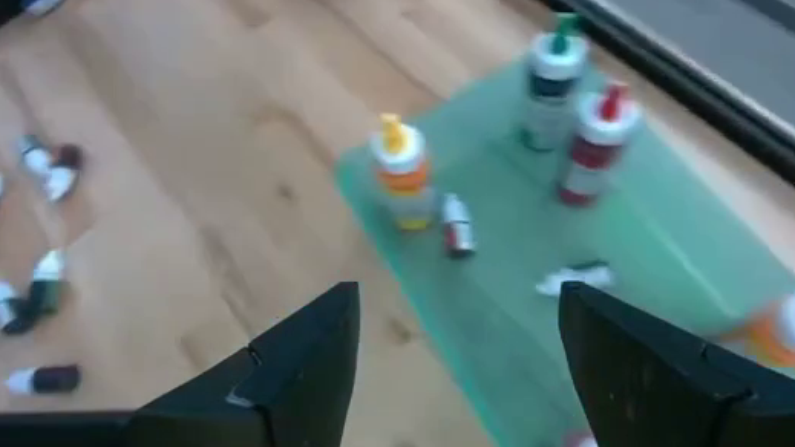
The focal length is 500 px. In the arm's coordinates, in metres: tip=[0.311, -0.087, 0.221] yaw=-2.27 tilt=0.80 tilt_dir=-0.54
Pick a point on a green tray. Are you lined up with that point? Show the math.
Green tray: pixel (699, 273)
Spot straight below the gripper: (495, 401)
Gap right in the picture: about 0.143 m
Gap up in the picture: about 0.081 m
Picture right, in the arm's axes = (cos(yaw), sin(yaw)) = (cos(-2.27), sin(-2.27)) = (-0.644, -0.765)
Picture up, in the arm's axes = (-sin(yaw), cos(yaw)) = (0.765, -0.644)
Move = gap right * picture right + gap up * picture up = 0.143 * (-0.644, -0.765) + 0.081 * (0.765, -0.644) = (-0.030, -0.162) m
New position = tip + move = (0.311, -0.087) + (-0.030, -0.162) = (0.281, -0.249) m
Distance to move = sqrt((-0.030)^2 + (-0.162)^2) = 0.165 m
Lined up (within 0.02 m)? 0.165 >= 0.02, so no
